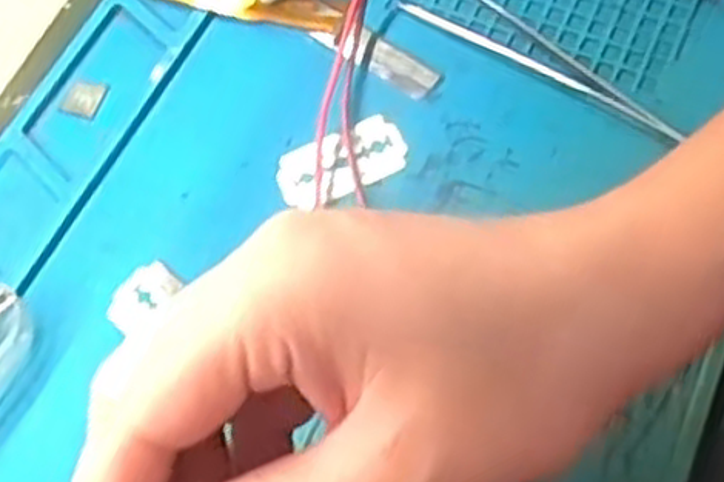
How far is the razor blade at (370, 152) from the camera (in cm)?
34.5
